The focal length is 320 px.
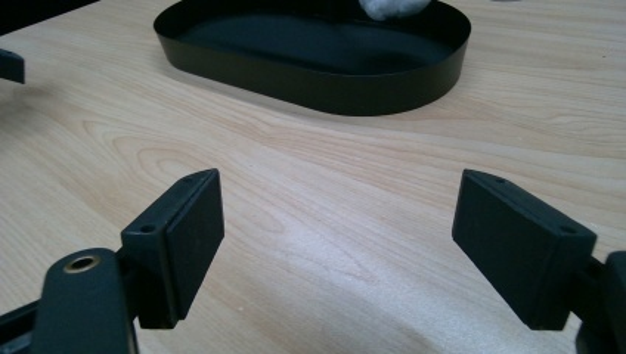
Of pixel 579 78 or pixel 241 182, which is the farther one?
pixel 579 78

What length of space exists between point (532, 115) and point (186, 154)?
0.730 ft

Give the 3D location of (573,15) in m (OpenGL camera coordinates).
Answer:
(0.244, 0.151, -0.299)

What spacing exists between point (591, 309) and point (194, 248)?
0.084 meters

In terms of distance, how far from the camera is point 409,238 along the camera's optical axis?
0.149 m

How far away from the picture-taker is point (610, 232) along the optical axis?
0.141m

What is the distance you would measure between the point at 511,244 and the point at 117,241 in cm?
17.2

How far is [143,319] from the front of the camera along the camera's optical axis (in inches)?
2.64

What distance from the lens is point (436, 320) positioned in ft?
0.400

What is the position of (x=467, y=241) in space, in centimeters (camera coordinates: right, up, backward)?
(4.5, -1.9, -9.3)

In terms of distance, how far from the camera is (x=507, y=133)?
19.3cm

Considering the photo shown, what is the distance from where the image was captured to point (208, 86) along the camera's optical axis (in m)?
0.269

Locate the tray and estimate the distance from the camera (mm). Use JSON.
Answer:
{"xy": [318, 89], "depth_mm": 215}

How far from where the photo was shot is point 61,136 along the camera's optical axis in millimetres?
239

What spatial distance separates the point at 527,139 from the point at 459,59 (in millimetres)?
71

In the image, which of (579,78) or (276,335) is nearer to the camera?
(276,335)

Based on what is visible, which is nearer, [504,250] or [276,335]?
[504,250]

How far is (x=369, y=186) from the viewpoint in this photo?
0.173 meters
